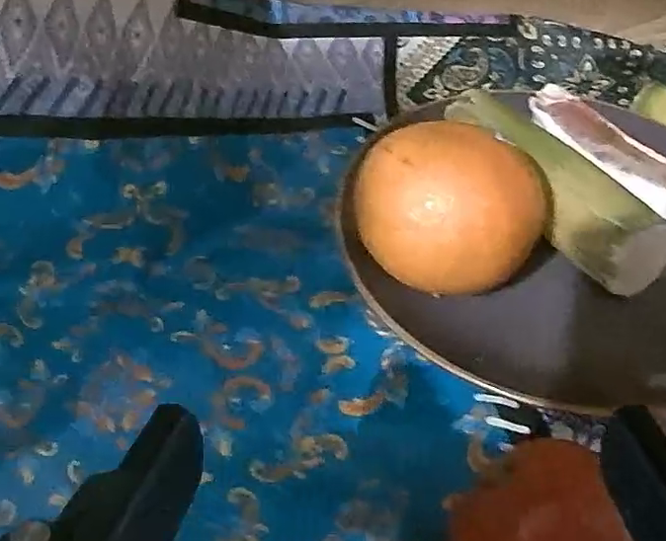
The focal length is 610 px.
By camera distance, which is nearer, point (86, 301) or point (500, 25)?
point (86, 301)

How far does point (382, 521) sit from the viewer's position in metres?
0.170

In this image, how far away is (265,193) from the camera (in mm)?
273

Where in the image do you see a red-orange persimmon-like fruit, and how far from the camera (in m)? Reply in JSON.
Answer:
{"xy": [541, 527], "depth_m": 0.128}

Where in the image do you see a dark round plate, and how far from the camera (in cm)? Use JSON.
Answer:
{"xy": [650, 346], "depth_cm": 19.7}

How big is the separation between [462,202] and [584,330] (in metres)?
0.071

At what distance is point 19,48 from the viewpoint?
15.8 cm

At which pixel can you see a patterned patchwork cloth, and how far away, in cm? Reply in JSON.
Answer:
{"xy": [27, 287], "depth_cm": 21.5}

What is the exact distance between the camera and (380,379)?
0.201 metres

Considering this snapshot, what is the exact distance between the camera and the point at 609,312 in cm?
21.2

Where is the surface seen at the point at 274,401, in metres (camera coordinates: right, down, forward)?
(-0.020, 0.043, 0.198)

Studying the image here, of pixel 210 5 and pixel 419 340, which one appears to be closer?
pixel 419 340

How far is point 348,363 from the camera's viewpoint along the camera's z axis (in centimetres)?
20.7

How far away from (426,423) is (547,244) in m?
0.096

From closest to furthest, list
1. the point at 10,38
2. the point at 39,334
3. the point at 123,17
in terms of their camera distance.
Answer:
the point at 10,38, the point at 123,17, the point at 39,334

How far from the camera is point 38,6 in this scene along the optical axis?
0.158 metres

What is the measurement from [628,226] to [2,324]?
0.233m

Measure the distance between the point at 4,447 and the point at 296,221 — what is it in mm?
152

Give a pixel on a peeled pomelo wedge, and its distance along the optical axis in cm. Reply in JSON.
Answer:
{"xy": [629, 167], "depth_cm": 23.3}

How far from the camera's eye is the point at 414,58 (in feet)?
0.959

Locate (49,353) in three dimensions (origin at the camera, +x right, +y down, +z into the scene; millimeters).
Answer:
(-107, 32, 210)
